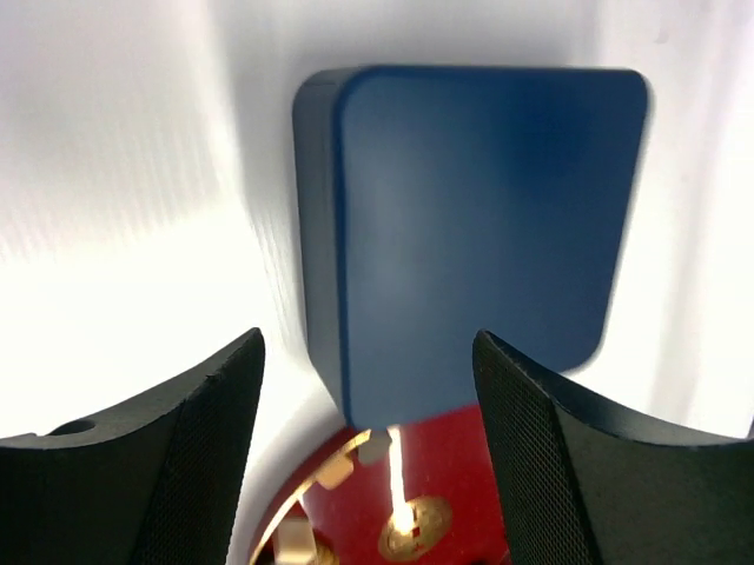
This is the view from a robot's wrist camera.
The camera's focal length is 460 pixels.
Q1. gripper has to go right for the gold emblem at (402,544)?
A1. Yes.

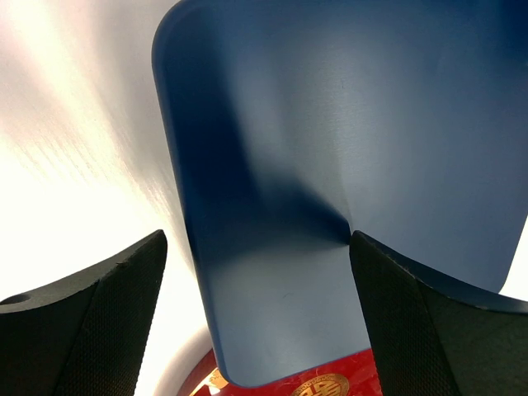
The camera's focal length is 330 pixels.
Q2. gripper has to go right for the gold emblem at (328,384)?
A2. Yes.

